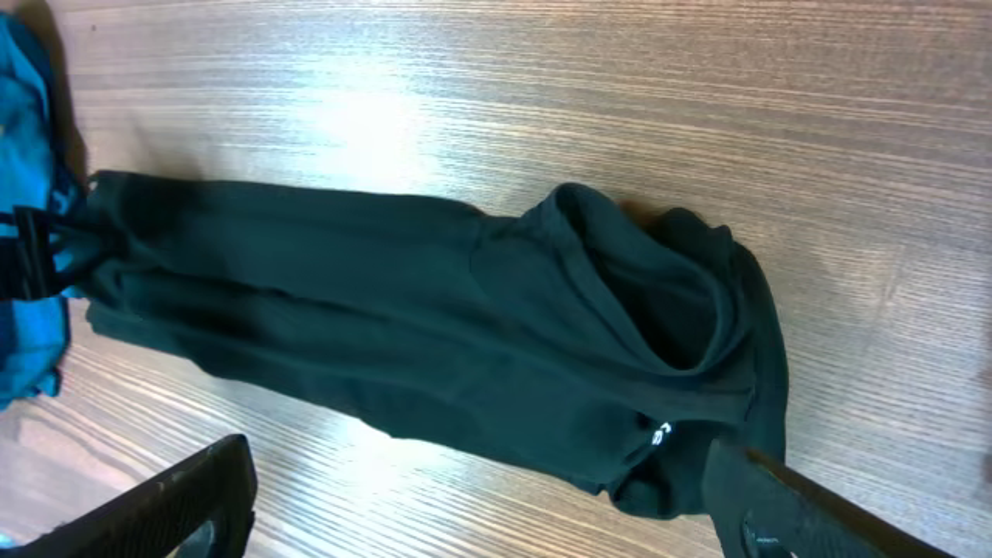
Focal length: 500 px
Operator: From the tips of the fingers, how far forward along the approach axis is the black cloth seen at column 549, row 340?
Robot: Roughly 19.4 centimetres.
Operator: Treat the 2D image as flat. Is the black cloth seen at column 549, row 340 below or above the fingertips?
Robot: Above.
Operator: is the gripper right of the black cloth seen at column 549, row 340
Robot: No
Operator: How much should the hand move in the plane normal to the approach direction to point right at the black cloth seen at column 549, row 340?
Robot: 3.4 centimetres to the right and 9.2 centimetres down.
